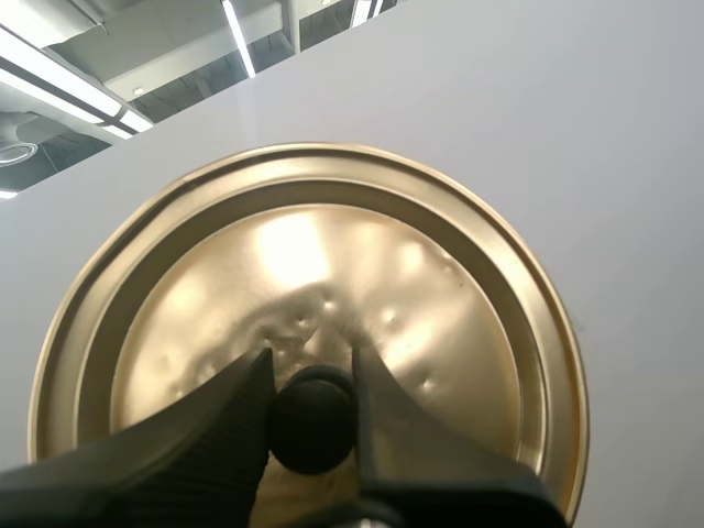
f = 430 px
What's the camera's distance to the spot at pixel <652, 30>?
(A) 29.7 cm
(B) 53.8 cm
(A)
The spot at pixel <323, 78> is how far from the camera?
(A) 16.6 cm
(B) 28.0 cm
(C) 9.8 cm
(B)
Guess how far the spot at pixel <248, 118> is from the lens.
(A) 62.7 cm
(B) 95.5 cm
(C) 41.2 cm
(D) 27.0 cm
(D)
Which is further off, the spot at pixel <682, 59> or the spot at pixel <648, 322>?
(A) the spot at pixel <648, 322>
(B) the spot at pixel <682, 59>
(B)
